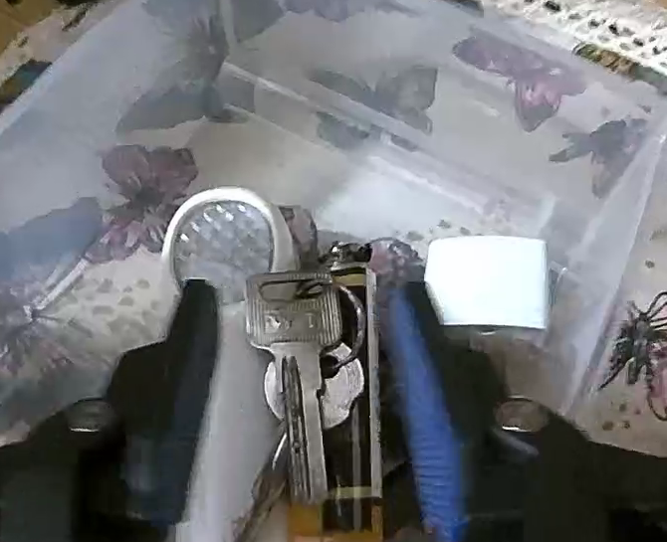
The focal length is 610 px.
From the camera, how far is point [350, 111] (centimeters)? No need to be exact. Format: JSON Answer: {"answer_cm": 22}
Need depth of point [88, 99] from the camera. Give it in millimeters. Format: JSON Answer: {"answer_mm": 168}
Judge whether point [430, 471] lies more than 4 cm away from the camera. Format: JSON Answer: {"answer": true}
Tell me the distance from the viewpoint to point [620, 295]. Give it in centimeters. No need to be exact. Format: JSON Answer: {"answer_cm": 13}
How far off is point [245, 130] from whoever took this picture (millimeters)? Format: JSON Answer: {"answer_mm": 233}
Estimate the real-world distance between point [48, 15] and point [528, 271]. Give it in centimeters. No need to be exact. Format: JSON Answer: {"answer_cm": 28}
